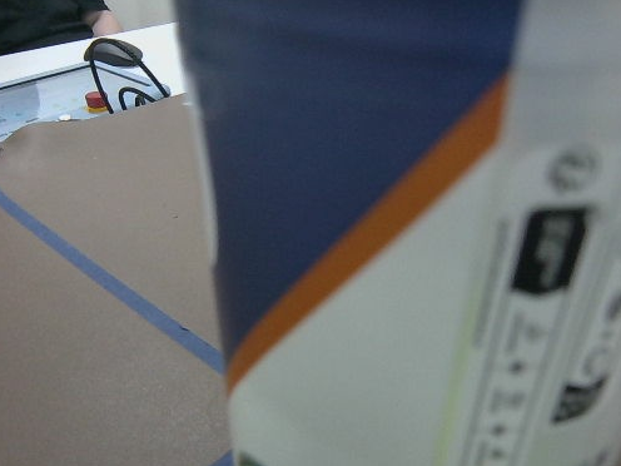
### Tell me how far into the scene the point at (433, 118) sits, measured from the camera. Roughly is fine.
Around 0.10m.

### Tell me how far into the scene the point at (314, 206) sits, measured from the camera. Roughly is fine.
Around 0.11m.

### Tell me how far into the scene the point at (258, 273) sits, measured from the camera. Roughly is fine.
Around 0.12m.

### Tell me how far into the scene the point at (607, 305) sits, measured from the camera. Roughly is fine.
Around 0.14m.

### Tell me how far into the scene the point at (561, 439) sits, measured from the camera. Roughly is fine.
Around 0.13m.

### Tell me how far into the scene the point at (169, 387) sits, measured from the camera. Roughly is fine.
Around 0.28m.

